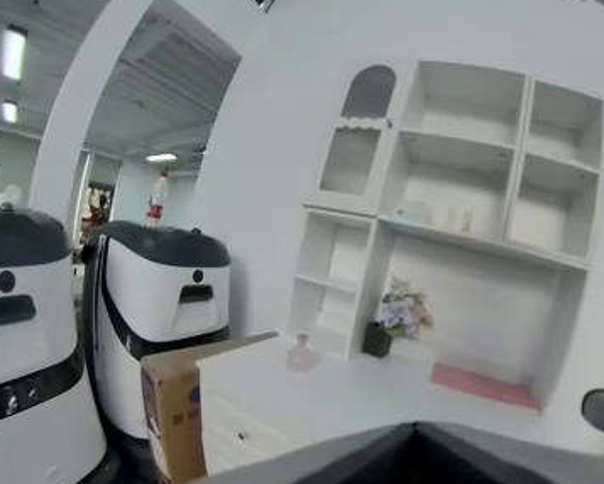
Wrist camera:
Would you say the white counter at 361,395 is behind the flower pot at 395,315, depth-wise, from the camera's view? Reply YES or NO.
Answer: NO.
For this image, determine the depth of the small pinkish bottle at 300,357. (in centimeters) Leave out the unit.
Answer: 73.0
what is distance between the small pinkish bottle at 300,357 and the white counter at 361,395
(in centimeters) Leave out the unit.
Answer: 21.4
